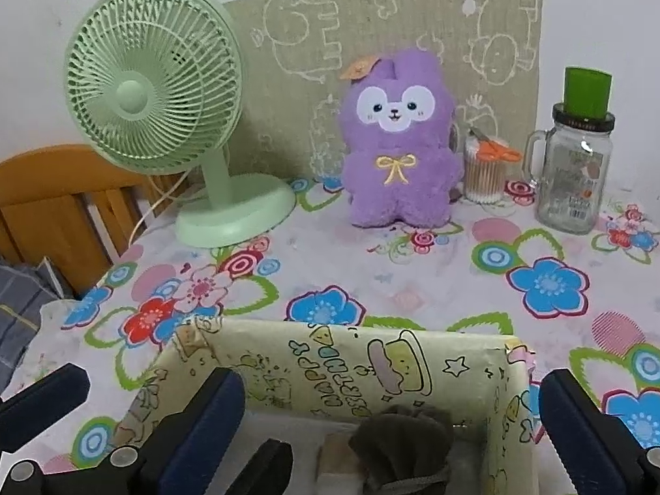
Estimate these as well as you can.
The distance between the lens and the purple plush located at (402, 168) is 43 cm.
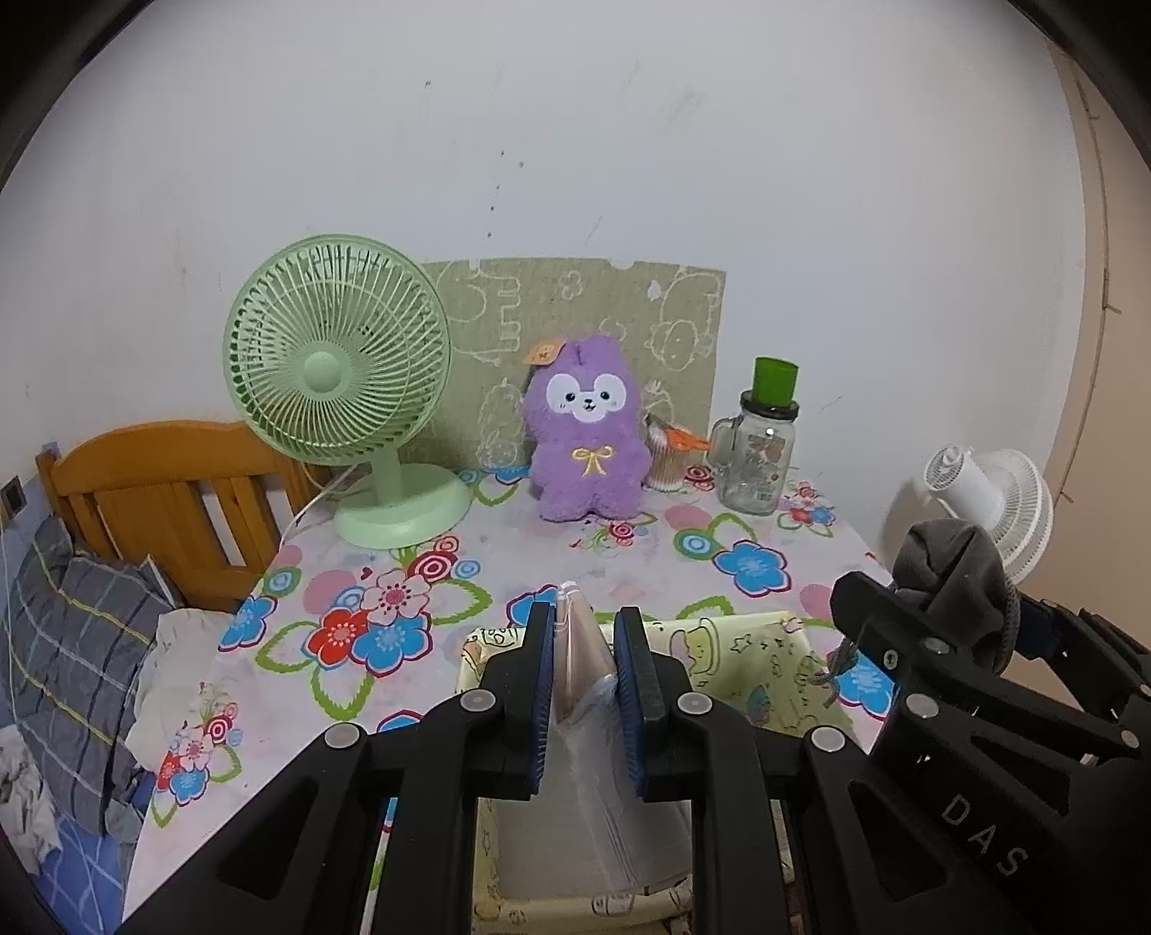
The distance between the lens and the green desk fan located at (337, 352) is 30 cm.
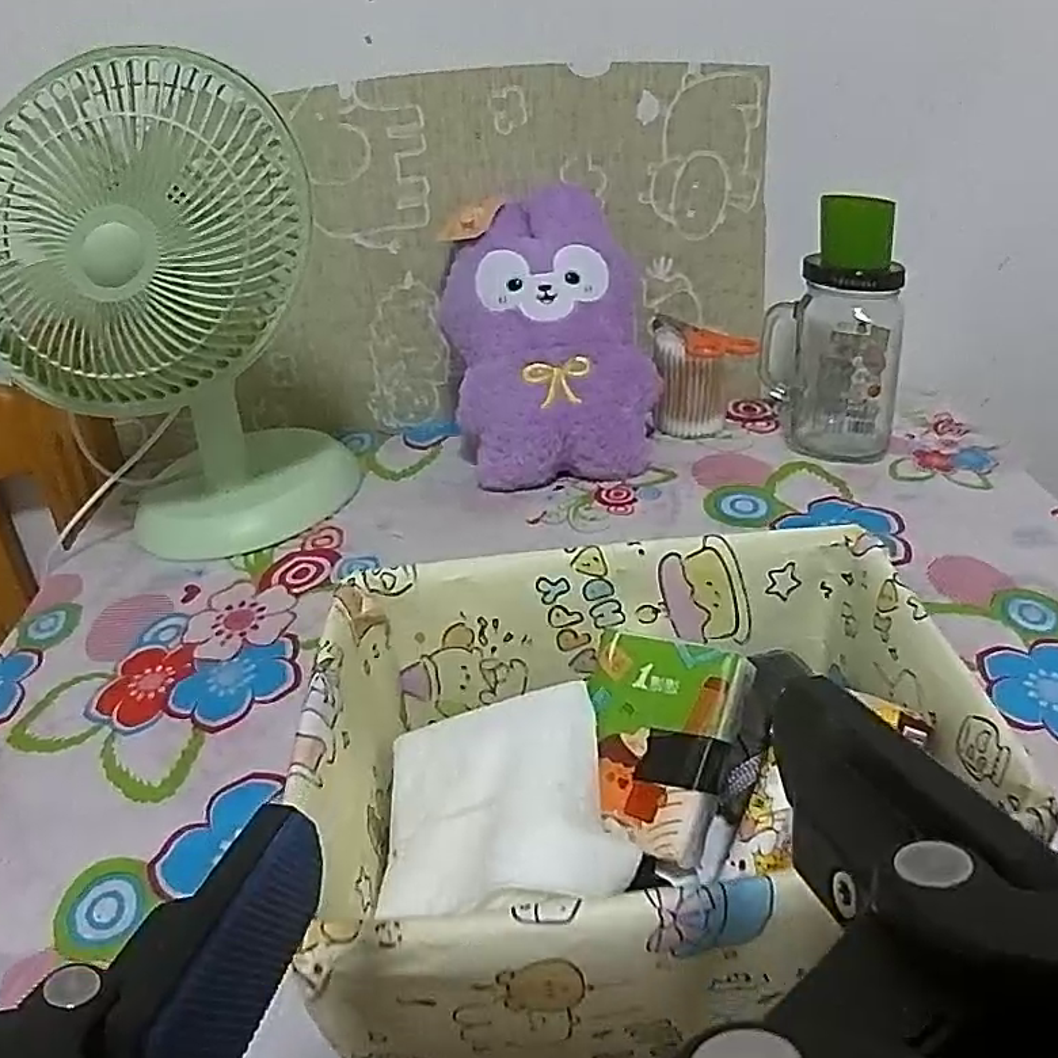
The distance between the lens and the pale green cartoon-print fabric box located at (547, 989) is 17 cm.
